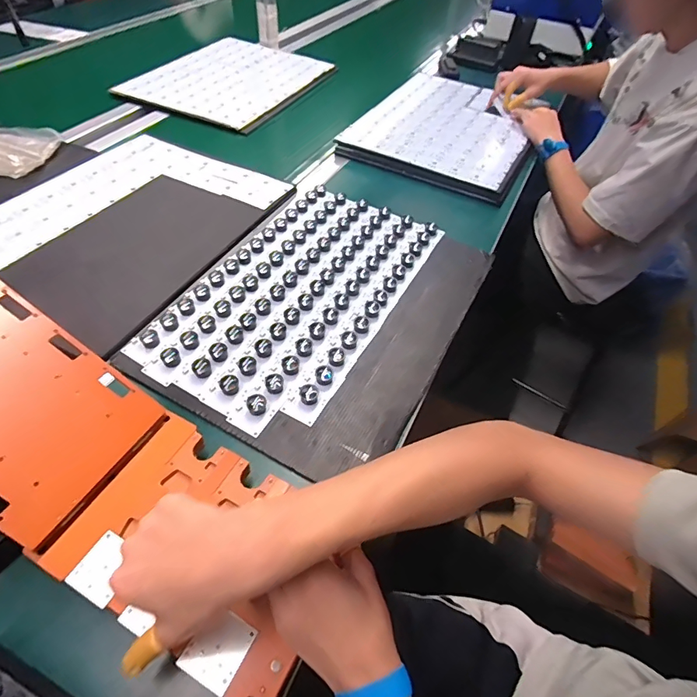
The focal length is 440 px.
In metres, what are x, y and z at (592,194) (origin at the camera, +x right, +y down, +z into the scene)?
(0.461, -0.292, 0.824)

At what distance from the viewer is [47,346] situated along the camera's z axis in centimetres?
42.9

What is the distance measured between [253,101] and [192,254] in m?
0.58

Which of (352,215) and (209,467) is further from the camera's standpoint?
(352,215)

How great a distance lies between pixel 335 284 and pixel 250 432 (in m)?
0.27

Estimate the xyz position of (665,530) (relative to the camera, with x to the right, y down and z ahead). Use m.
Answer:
(0.209, 0.120, 0.287)

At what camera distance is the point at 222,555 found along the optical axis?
28.7cm

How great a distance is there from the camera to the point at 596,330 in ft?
4.82

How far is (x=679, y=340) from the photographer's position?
153.1cm

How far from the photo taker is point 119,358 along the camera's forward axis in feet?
1.81

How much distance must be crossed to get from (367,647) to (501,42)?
5.222 feet

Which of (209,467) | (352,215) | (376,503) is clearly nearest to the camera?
(376,503)

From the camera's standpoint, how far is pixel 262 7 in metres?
1.22

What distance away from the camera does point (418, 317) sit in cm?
63.2

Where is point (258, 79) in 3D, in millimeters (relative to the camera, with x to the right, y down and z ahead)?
(-232, -695, 1128)

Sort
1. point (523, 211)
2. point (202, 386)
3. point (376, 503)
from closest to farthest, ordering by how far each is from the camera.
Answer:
point (376, 503)
point (202, 386)
point (523, 211)

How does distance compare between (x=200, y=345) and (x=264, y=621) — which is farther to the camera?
(x=200, y=345)

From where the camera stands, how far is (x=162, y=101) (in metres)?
1.00

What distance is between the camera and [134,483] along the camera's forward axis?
42.2 cm

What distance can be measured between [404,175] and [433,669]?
81.8cm

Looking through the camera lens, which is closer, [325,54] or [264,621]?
[264,621]

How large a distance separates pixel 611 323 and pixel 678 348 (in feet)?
0.94

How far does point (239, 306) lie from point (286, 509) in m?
0.37
